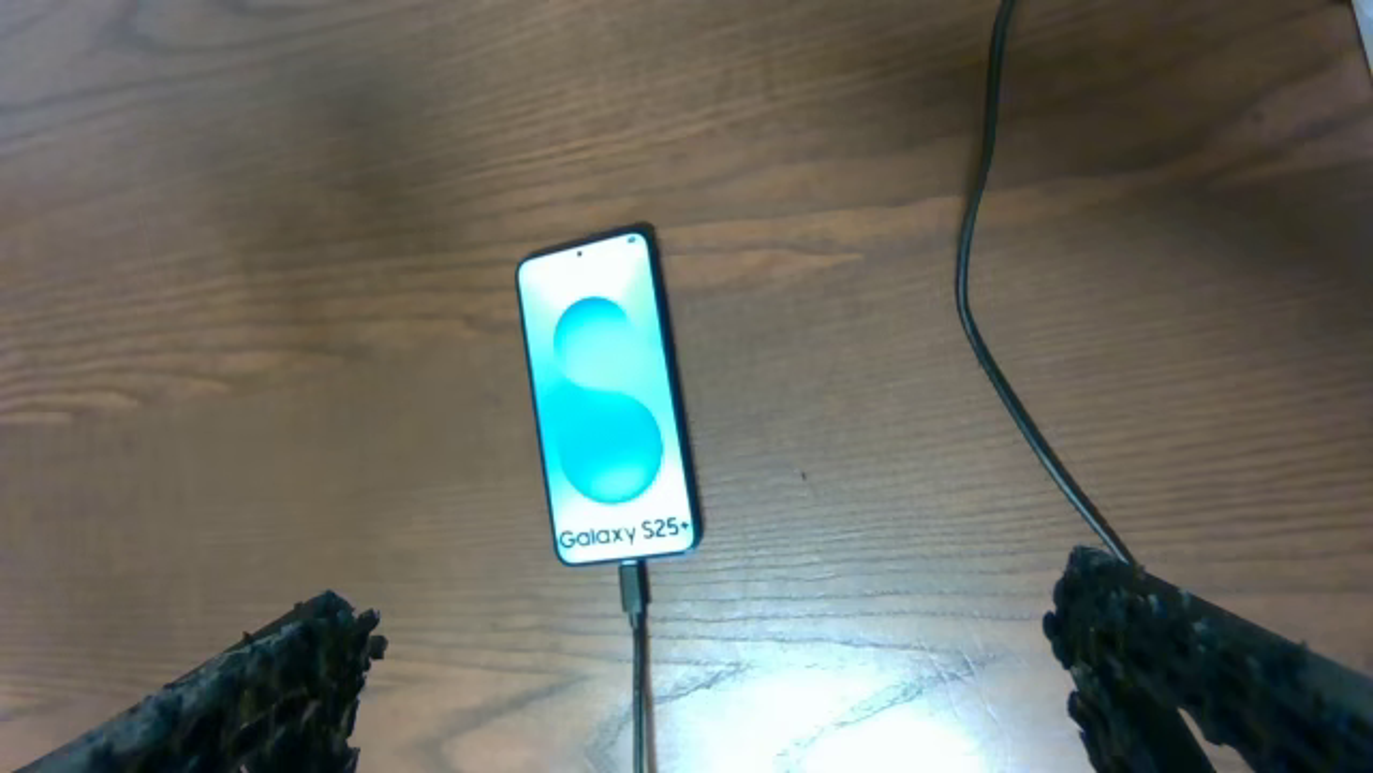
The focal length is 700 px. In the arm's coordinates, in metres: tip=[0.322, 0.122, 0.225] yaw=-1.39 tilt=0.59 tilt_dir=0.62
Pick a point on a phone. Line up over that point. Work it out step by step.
Phone: at (593, 299)
Going straight down, the gripper lands at: (822, 510)
Offset right in the picture ~ -0.110 m
Offset up in the picture ~ 0.101 m
Picture right, in the arm's axes = (cos(yaw), sin(yaw)) = (cos(-1.39), sin(-1.39)) = (0.180, -0.984)
Picture up, in the arm's axes = (-sin(yaw), cos(yaw)) = (0.984, 0.180)
Move = offset right * picture right + offset up * picture up = -0.110 * (0.180, -0.984) + 0.101 * (0.984, 0.180) = (0.080, 0.126) m
New position = tip + move = (0.322, 0.122) + (0.080, 0.126) = (0.402, 0.248) m
Distance to move = sqrt(0.080**2 + 0.126**2) = 0.149 m
Already lined up (within 0.02 m)? 0.149 >= 0.02, so no
